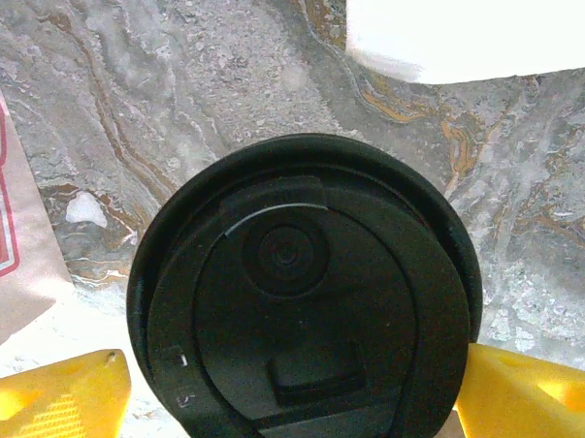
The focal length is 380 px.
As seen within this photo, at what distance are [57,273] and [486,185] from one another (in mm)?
230

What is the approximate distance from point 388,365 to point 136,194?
0.519ft

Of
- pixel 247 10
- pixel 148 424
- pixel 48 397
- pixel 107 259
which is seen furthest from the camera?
pixel 148 424

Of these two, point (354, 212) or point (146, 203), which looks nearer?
point (354, 212)

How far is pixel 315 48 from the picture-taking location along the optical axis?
183 millimetres

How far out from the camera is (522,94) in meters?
0.191

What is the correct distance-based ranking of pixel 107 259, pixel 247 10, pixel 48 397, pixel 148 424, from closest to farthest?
1. pixel 48 397
2. pixel 247 10
3. pixel 107 259
4. pixel 148 424

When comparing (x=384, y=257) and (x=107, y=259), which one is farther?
(x=107, y=259)

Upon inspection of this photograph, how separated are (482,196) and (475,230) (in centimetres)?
1.9

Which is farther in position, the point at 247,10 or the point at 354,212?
the point at 247,10

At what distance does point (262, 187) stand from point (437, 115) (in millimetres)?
147

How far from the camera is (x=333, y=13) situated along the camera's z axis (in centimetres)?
18.0

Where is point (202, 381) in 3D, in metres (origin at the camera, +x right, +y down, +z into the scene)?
(-0.020, 0.036, 0.082)

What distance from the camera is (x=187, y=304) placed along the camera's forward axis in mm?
79

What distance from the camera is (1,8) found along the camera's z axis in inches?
6.87

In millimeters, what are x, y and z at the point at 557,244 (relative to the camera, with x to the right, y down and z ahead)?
(146, 14, 209)

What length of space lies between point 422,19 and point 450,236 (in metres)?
0.056

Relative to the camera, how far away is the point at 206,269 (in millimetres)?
78

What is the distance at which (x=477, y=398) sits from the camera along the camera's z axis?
3.30 inches

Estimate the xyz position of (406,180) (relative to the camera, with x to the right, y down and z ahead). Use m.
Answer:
(0.026, -0.009, 0.086)

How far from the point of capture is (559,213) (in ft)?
0.673

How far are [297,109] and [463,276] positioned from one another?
126 millimetres

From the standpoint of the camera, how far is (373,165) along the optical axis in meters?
0.085
